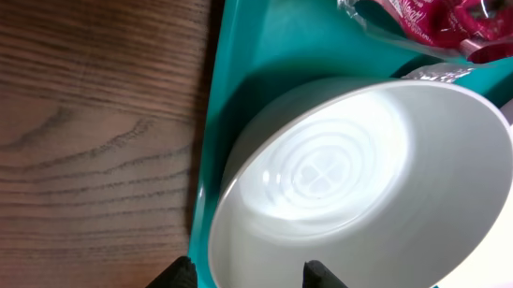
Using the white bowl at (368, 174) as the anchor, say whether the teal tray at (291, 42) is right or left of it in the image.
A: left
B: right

A

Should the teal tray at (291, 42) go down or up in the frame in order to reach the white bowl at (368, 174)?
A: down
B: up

A

